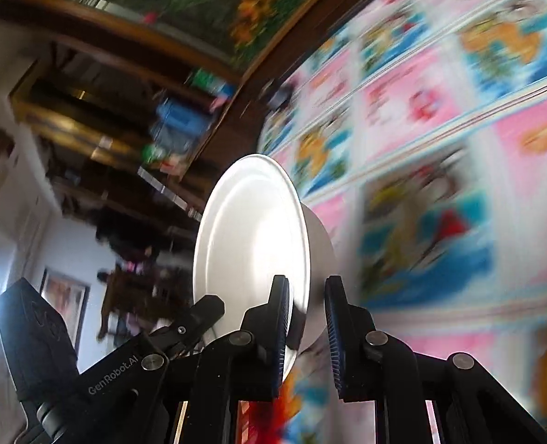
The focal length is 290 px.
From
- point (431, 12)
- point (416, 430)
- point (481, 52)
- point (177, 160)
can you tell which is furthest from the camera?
point (177, 160)

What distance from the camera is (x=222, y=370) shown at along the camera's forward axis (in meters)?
0.064

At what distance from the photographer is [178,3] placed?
1.045m

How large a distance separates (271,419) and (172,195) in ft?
7.289

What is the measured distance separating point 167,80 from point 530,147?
5.606ft

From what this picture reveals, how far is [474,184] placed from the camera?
167 millimetres

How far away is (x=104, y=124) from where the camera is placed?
1.910 m

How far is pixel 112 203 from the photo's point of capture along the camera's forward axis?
345.4cm

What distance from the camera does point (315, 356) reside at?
0.251 meters

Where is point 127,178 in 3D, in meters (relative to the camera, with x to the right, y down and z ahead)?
(-2.164, -0.620, 3.798)

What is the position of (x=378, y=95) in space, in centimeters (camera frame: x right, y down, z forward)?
(12.2, -15.3, 30.1)

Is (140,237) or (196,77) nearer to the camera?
(196,77)

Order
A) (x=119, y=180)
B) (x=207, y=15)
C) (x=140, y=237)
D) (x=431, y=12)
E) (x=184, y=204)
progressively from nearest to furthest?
(x=431, y=12), (x=207, y=15), (x=184, y=204), (x=140, y=237), (x=119, y=180)

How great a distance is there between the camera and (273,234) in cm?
17.2

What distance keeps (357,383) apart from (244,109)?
158.3 cm

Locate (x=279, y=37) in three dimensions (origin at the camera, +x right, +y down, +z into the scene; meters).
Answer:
(0.005, -0.840, 1.111)

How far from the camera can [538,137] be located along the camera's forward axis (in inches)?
4.86

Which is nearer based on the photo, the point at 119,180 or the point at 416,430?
the point at 416,430

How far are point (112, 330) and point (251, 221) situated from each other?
1385mm

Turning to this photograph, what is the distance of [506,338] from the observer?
11.4 cm

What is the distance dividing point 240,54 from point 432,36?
1309 mm

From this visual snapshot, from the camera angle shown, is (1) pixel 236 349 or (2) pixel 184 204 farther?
(2) pixel 184 204

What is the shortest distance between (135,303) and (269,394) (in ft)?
4.721
